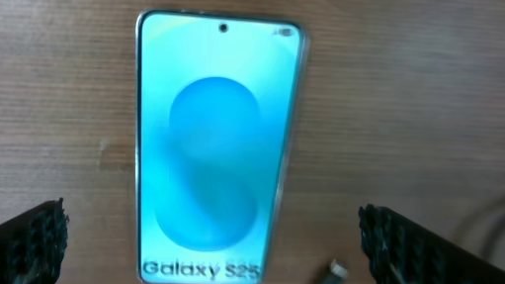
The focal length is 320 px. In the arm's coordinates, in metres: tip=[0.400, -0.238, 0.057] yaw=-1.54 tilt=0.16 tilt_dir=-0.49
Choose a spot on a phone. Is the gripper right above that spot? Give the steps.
Phone: pixel (221, 61)
Where the gripper would land: (209, 142)
Error right in the picture ≈ 0.005 m
Error up in the picture ≈ 0.038 m
Picture right, in the arm's axes = (cos(yaw), sin(yaw)) = (cos(-1.54), sin(-1.54)) = (0.031, -1.000)
Picture up, in the arm's axes = (-sin(yaw), cos(yaw)) = (1.000, 0.031)
Move = error right × picture right + error up × picture up = 0.005 × (0.031, -1.000) + 0.038 × (1.000, 0.031) = (0.038, -0.004) m
Target = tip + move = (0.400, -0.238) + (0.038, -0.004) = (0.438, -0.242) m
Length of the move = √(0.038² + (-0.004)²) = 0.038 m
Lined up (within 0.02 m)? 0.038 ≥ 0.02, so no
